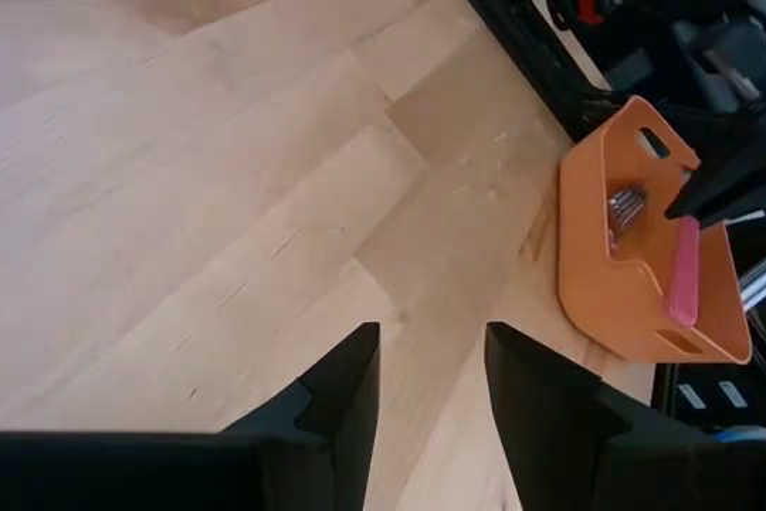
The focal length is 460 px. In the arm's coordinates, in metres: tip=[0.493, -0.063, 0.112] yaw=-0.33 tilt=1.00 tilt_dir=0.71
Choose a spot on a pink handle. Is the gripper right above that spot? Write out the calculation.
Pink handle: pixel (683, 297)
Spot straight below the gripper: (242, 403)
Gap right in the image ≈ 0.246 m
Gap up in the image ≈ 0.079 m
Image right, in the arm's axes = (cos(yaw), sin(yaw)) = (cos(-0.33), sin(-0.33)) = (0.946, -0.324)
Image up, in the arm's axes = (-sin(yaw), cos(yaw)) = (0.324, 0.946)
Move = gap right × image right + gap up × image up = 0.246 × (0.946, -0.324) + 0.079 × (0.324, 0.946) = (0.258, -0.005) m
New position = tip + move = (0.493, -0.063) + (0.258, -0.005) = (0.751, -0.068) m
Length of the move = √(0.258² + (-0.005)²) = 0.258 m
Lined up (within 0.02 m)? 0.258 ≥ 0.02, so no
